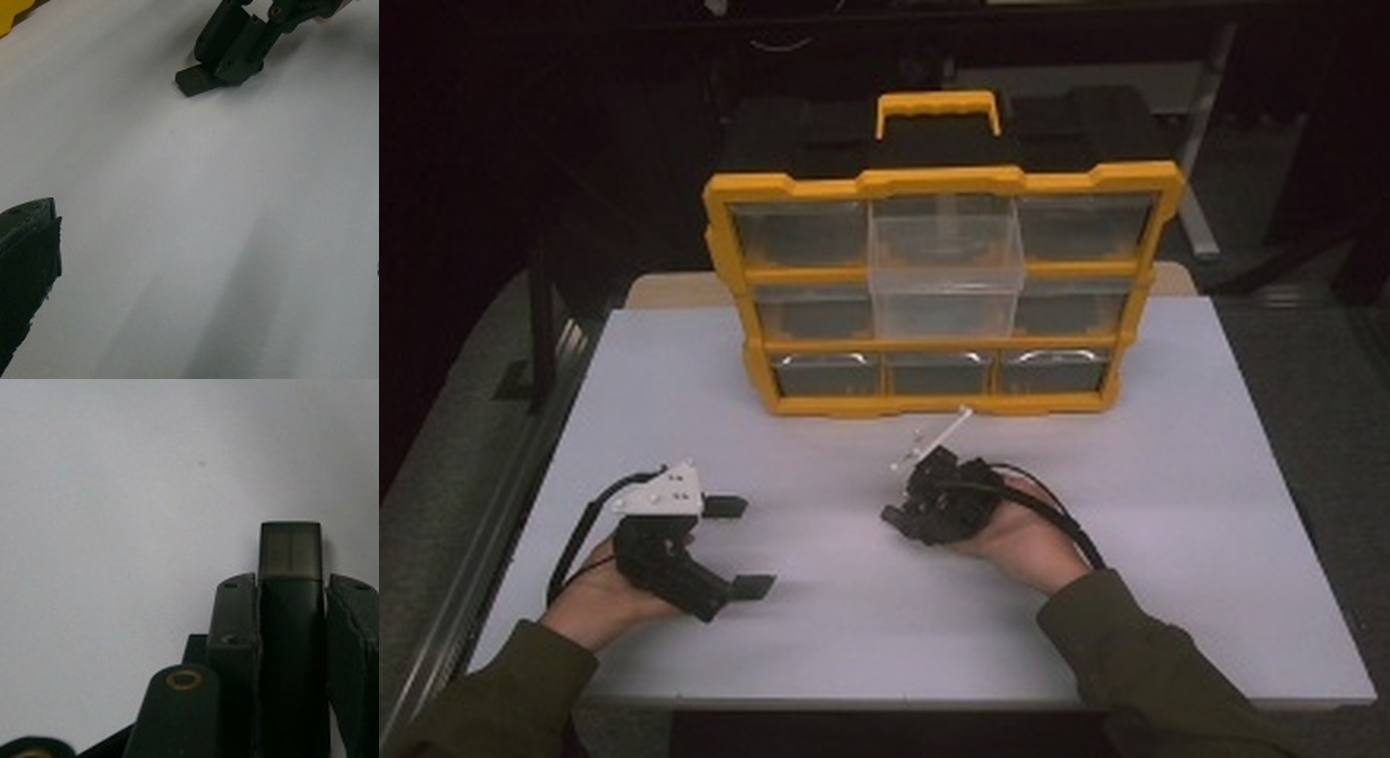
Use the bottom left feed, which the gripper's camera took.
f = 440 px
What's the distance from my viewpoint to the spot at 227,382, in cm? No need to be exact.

14 centimetres or so.

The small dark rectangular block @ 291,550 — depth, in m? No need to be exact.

The depth is 0.09 metres.

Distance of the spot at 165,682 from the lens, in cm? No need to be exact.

The depth is 7 centimetres.

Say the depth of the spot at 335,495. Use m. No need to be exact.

About 0.12 metres.

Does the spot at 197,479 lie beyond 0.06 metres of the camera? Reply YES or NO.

YES

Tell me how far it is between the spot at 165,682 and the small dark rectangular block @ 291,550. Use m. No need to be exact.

They're about 0.04 metres apart.

